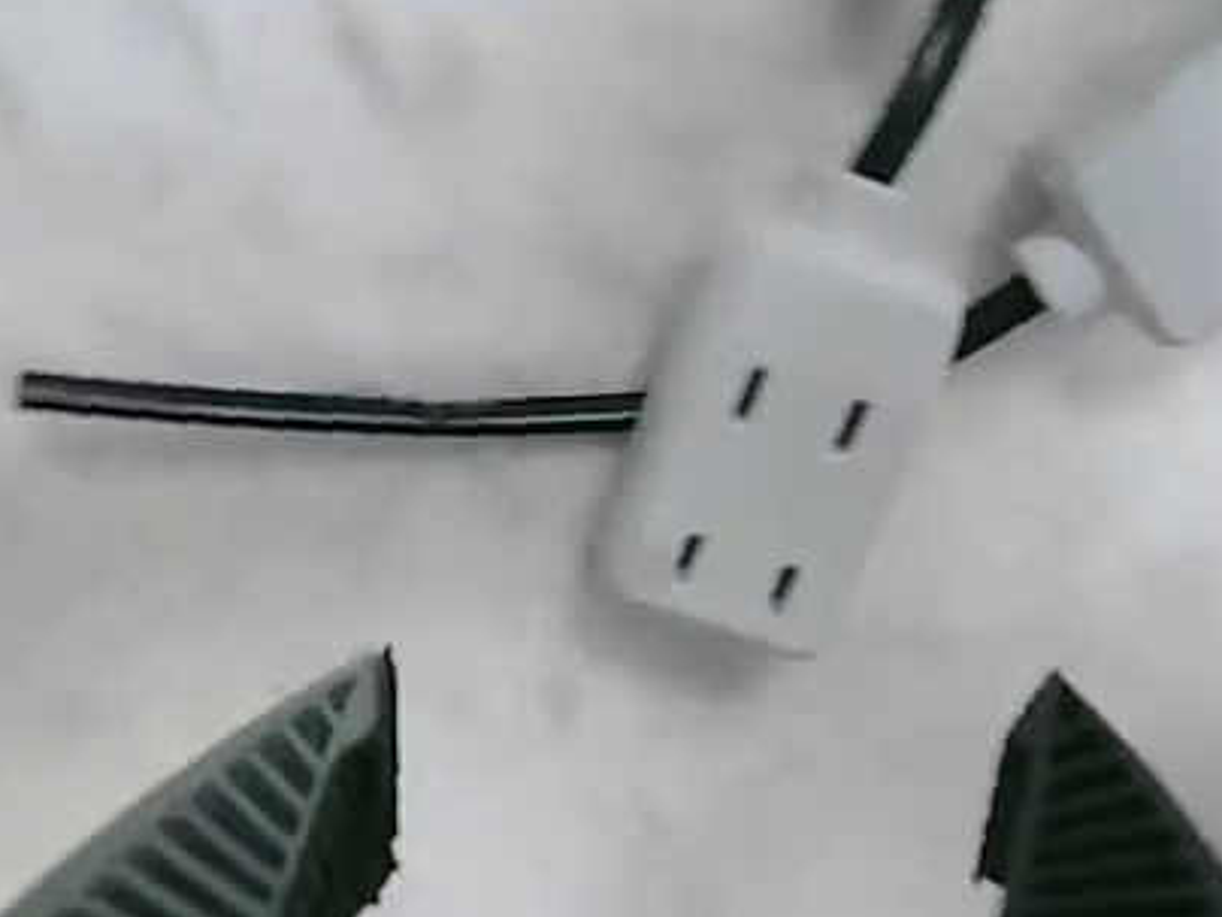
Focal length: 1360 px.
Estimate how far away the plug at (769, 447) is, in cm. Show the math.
Physical span ≈ 5.7 cm
Edge pixels: (699, 623), (874, 184)
Span in the image = √((874 − 699)² + (623 − 184)²) = 473 px
Depth = focal length × physical span / span in the image = 1360 × 5.7 / 473 = 16.4 cm
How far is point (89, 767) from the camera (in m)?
0.202
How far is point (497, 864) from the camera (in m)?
0.202
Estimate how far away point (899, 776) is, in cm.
19.4
